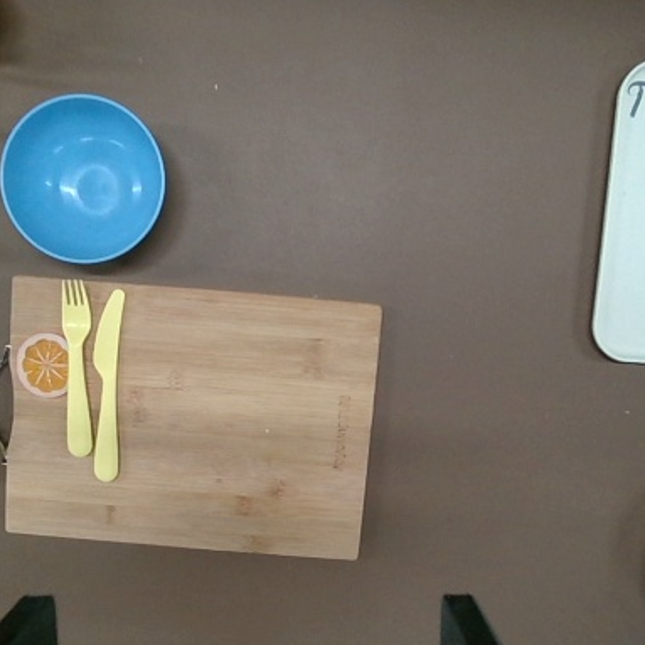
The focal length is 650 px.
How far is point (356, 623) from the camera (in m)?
0.627
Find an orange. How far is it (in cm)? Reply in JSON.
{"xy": [41, 364], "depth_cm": 58.4}
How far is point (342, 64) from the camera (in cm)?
57.1
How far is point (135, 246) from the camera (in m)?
0.588
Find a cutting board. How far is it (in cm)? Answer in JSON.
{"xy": [246, 389], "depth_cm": 58.8}
